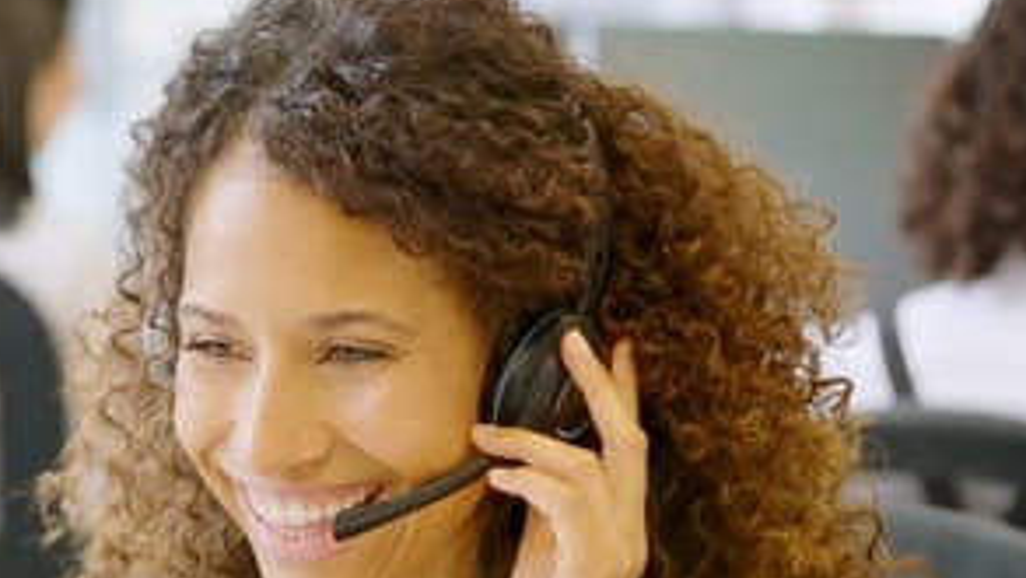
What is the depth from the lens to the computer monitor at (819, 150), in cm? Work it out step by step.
Edges: (586, 47), (950, 47)
Actual size across the line of sight: about 36.2 cm
Size in pixels = 950 - 586 = 364 px
Focal length: about 2920 px
Depth = focal length * actual size / size in pixels = 2920 * 36.2 / 364 = 290.4 cm
